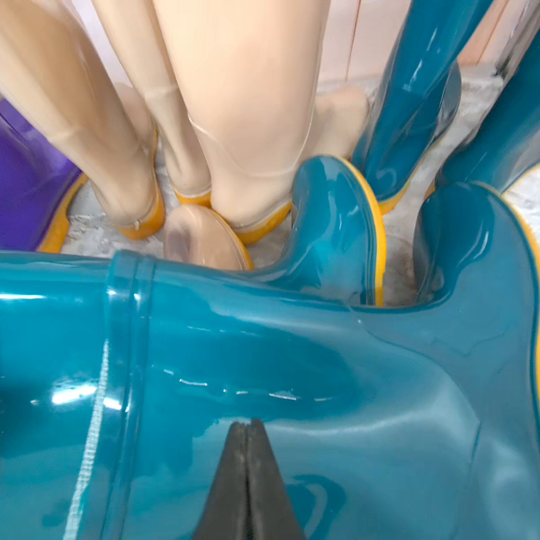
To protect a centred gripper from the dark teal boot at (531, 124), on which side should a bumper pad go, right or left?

Right.

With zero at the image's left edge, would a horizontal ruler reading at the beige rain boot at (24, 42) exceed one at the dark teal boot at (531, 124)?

No.

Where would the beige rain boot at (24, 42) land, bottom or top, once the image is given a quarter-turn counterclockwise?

Bottom.

